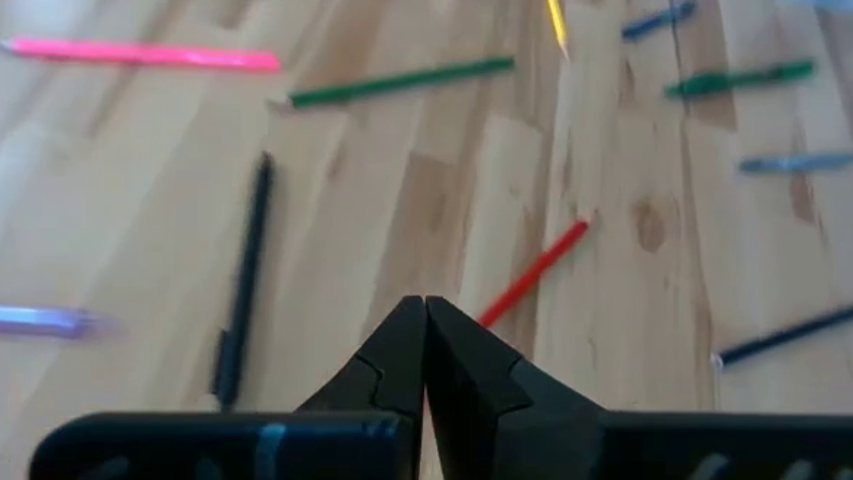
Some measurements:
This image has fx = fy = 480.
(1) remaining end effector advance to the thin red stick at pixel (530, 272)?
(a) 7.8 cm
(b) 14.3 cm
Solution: b
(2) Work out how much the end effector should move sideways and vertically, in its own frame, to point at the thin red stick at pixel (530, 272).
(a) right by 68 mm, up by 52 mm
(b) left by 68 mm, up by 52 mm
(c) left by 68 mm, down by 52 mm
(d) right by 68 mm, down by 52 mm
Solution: d
